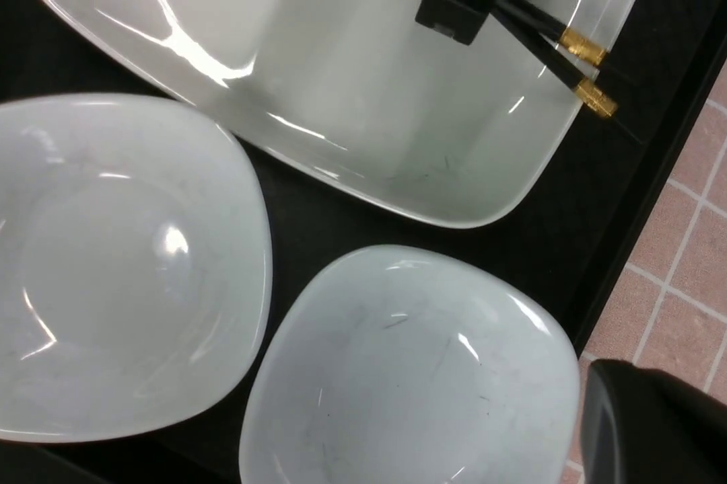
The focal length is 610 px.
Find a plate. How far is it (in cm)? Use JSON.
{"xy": [122, 240], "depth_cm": 25.0}
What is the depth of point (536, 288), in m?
0.283
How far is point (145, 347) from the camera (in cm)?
24.6
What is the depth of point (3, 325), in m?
0.234
